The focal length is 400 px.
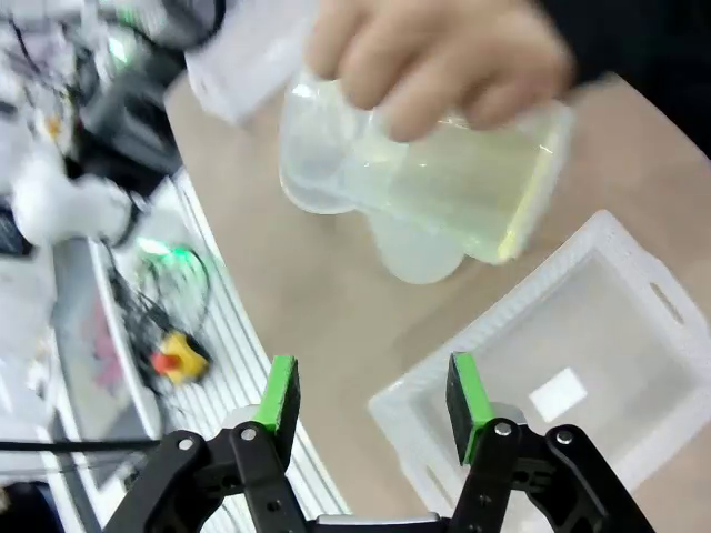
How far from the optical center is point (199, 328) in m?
0.78

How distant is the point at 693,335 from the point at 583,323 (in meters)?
0.12

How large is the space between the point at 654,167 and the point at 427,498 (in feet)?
1.39

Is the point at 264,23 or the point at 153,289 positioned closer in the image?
the point at 264,23

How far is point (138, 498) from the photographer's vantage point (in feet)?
0.24

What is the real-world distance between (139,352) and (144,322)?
0.07 m

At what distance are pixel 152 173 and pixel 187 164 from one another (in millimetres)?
1773

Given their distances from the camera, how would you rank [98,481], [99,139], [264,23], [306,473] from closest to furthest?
[306,473]
[264,23]
[98,481]
[99,139]

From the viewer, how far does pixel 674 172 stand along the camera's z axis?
13.60 inches

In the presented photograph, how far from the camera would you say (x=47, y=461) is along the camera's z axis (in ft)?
3.02

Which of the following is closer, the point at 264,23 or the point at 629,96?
the point at 629,96

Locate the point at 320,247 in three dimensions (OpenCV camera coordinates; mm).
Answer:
(-48, -36, 521)

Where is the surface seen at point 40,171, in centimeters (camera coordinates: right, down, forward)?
(-56.6, -18.4, 54.5)

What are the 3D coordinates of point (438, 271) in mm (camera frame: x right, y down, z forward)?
(85, -3, 419)

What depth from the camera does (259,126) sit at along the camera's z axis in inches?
24.65

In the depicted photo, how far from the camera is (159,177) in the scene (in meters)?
2.19

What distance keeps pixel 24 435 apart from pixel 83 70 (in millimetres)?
1740

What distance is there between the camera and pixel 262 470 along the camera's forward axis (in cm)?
8.7

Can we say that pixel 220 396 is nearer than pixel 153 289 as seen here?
Yes

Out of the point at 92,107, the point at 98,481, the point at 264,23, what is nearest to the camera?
the point at 264,23

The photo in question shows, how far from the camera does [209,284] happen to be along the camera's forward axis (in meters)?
0.79

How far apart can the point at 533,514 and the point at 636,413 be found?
0.15 m

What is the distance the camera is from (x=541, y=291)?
0.38 meters
